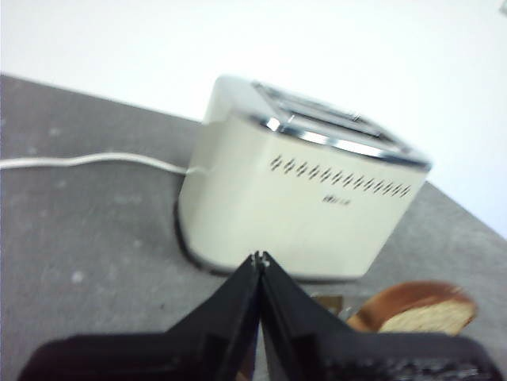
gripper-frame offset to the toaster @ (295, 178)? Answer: right 3.2 cm, then down 3.5 cm, then forward 21.1 cm
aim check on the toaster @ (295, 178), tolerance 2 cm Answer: no
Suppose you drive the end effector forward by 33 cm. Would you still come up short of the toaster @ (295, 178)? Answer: no
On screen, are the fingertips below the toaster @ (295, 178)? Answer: yes
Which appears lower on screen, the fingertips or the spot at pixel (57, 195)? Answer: the fingertips
